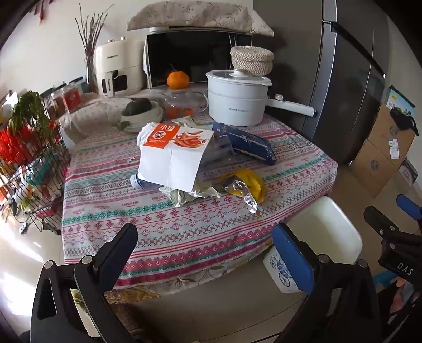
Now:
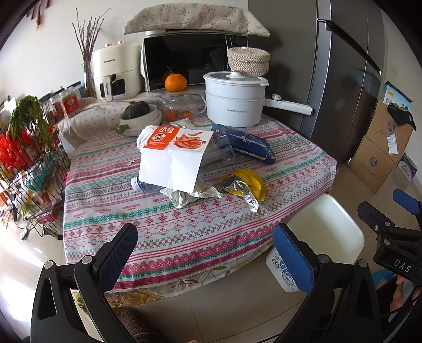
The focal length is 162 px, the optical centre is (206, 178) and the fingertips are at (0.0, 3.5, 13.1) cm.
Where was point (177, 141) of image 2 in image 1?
[177, 139]
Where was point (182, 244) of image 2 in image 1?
[180, 243]
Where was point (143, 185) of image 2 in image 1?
[142, 182]
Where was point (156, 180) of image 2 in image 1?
[155, 179]
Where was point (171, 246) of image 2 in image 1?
[168, 245]
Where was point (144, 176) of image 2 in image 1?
[143, 174]
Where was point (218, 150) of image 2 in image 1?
[218, 149]
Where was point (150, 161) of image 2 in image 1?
[150, 159]
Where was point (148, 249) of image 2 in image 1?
[146, 247]
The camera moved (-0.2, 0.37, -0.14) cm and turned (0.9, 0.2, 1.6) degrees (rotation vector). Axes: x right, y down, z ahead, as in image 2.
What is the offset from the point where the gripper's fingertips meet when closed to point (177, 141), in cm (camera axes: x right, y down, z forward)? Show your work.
Match in image 1: (177, 139)
Lens distortion: small
With the camera's turn undone = (177, 139) rotated by (-0.9, -0.2, -1.6) degrees = (175, 142)
Disparity in x = 175 - 177 = -2 px, too small to triangulate
Depth by eye: about 28.5 cm
Right of the camera = (x - centre x) * depth / focal length = (177 - 206) * 28.5 / 162 = -5.1 cm
Down from the camera = (y - centre y) * depth / focal length = (141 - 178) * 28.5 / 162 = -6.5 cm
From the fingertips = (right, down, depth) - fingertips = (-5.1, -6.5, 28.5) - (0.0, 3.5, 13.1) = (-5.1, -10.0, 15.4) cm
Between the fingers? no
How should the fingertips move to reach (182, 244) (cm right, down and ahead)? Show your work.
Match in image 1: (180, 243)
Lens distortion: small
With the camera's turn undone = (180, 243) rotated by (-0.9, -0.2, -1.6) degrees = (181, 247)
Disparity in y = 247 - 244 = 3 px, too small to triangulate
Depth by eye: about 25.6 cm
Right of the camera: about -4.0 cm
Down from the camera: about 11.2 cm
From the fingertips = (right, down, depth) - fingertips = (-4.0, 11.2, 25.6) - (0.0, 3.5, 13.1) = (-4.0, 7.7, 12.5) cm
Between the fingers? no
